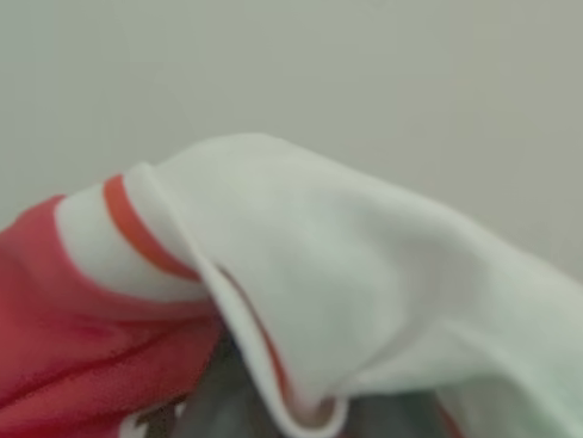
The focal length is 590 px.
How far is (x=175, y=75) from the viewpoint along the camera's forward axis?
41.4 centimetres

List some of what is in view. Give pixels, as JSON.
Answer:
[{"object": "limp red-and-white garment", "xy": [391, 292]}]

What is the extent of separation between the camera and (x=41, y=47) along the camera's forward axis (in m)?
0.408

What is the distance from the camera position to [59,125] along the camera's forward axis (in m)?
0.416

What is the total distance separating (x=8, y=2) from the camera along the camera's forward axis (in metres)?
0.406
